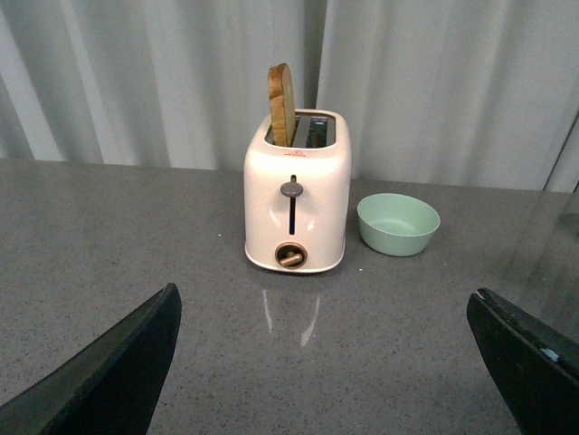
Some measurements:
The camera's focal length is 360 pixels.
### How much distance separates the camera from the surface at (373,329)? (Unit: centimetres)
The surface at (373,329) sits about 40.3 cm away.

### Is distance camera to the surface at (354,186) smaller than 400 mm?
no

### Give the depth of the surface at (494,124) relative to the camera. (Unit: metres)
0.656 m from the camera.

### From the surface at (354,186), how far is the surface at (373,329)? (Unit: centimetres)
Just about 37.9 cm.

